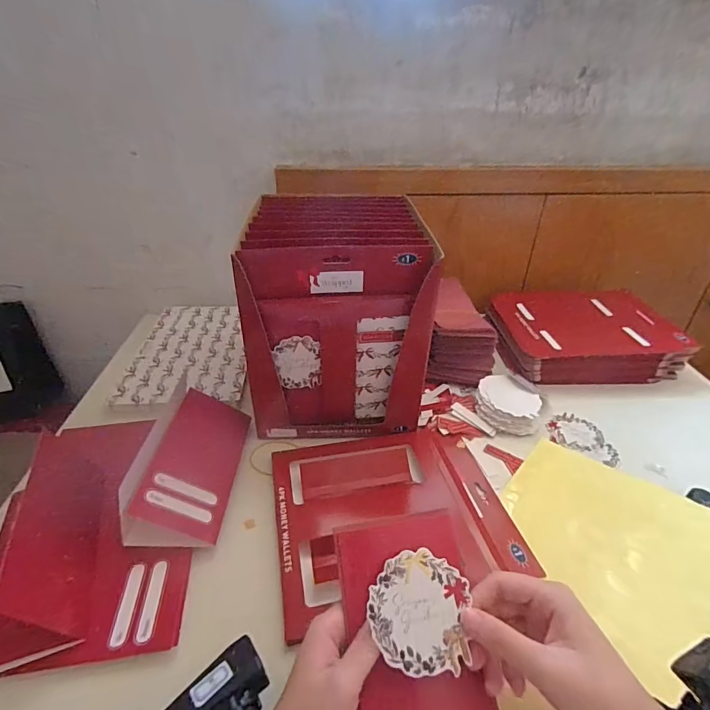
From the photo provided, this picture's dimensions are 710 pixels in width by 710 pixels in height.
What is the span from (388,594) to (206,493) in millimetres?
224

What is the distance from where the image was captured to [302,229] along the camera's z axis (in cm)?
47.2

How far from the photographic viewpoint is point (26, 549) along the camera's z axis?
1.194 feet

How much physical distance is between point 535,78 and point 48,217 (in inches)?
31.88

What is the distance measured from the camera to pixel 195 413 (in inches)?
19.04

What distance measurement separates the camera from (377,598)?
270mm

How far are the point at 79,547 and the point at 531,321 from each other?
26.65 inches

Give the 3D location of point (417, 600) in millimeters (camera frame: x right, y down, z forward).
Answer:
(42, 165, 272)

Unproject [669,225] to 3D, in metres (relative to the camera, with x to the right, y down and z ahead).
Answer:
(0.614, -0.253, 0.790)

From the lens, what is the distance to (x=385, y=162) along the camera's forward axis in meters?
0.67

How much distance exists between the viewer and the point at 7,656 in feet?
1.03

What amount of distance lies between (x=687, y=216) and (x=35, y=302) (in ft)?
4.09

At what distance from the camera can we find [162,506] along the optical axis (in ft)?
1.25

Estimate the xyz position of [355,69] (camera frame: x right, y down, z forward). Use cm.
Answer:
(0.1, -42.3, 59.9)

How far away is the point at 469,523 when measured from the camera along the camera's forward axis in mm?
405

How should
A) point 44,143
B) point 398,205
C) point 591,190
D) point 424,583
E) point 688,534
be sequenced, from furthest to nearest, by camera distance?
point 591,190 > point 44,143 > point 398,205 > point 688,534 > point 424,583

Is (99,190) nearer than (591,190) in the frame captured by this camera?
Yes

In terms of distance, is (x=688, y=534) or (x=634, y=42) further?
(x=634, y=42)

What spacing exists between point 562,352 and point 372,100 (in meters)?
0.48

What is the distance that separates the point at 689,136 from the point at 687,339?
362 millimetres

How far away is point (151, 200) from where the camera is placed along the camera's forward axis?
688 mm

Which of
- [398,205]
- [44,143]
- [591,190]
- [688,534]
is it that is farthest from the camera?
[591,190]

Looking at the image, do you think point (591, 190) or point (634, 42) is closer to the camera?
point (634, 42)
